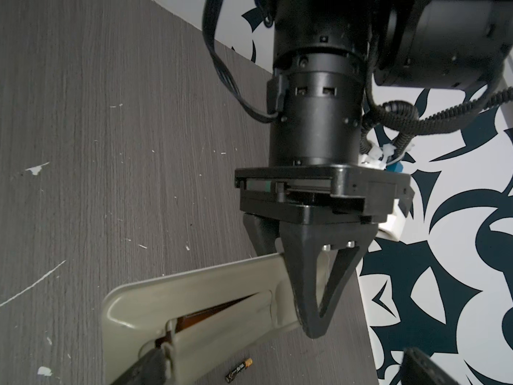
Prompt: Horizontally, does moving the gripper right lead toward the battery cover at <224, 341>? Answer in JSON.
Response: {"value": false}

Prompt: Hey, can you tell whether the remote control at <194, 295> is left or right of the gripper in this picture? Answer in JSON.
Response: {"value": "left"}

